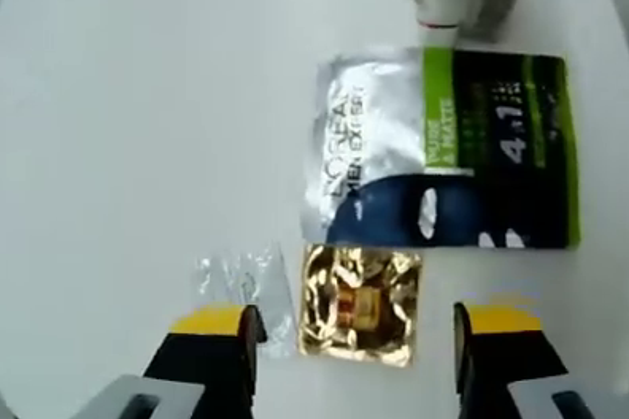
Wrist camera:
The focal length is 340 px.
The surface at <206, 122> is 0.0 cm above the table.
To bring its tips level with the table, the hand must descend 5.3 cm.
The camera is 18.3 cm above the table.
